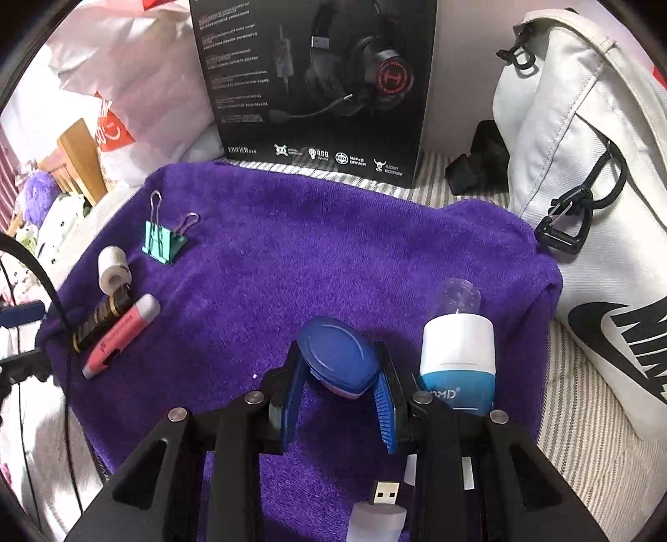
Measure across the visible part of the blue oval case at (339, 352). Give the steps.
Actual size ~ 2.4 cm
Edge pixels: (317, 378), (357, 332)
Apparent size = sqrt((357 - 317)**2 + (378 - 332)**2) = 61 px
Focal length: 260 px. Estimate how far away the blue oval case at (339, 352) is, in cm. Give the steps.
Distance = focal length * actual size / apparent size = 260 * 2.4 / 61 = 10.2 cm
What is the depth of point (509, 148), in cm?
14.8
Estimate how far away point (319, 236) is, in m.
0.168
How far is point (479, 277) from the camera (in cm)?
13.5
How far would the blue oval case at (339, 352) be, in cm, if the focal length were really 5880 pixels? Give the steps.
Distance = focal length * actual size / apparent size = 5880 * 2.4 / 61 = 231.3 cm
